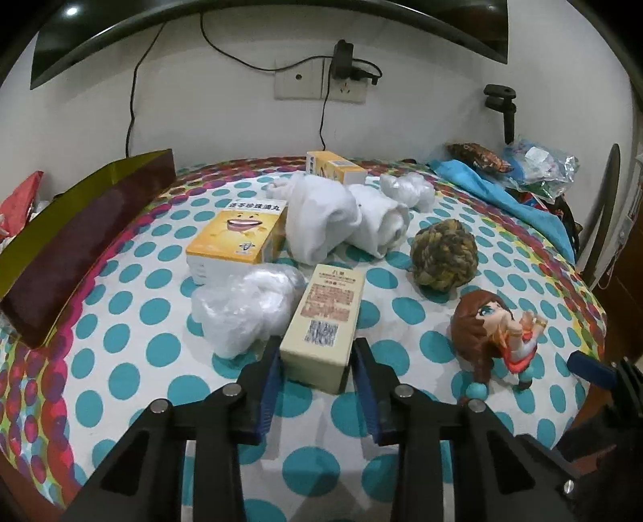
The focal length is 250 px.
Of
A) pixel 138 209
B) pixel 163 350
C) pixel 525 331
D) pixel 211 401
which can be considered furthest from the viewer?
pixel 138 209

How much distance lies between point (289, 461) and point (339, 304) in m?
0.079

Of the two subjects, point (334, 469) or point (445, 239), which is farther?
point (445, 239)

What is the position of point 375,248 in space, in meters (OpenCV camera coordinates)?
(0.044, -0.022, 0.183)

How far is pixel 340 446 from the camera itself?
3.63 inches

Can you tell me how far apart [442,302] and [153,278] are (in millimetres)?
222

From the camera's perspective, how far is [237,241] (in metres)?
0.155

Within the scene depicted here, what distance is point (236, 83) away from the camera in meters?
0.319

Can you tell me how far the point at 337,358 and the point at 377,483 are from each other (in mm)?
63

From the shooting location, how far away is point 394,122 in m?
0.415

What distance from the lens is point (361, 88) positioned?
0.358 m

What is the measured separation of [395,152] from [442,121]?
14.6 cm

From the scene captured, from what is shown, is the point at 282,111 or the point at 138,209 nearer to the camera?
the point at 138,209

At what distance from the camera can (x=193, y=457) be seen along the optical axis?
80 millimetres

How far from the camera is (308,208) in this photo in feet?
0.509

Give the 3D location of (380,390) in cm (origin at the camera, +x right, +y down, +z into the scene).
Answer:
(2.2, 3.9, 7.7)

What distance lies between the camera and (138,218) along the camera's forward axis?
23.8 cm
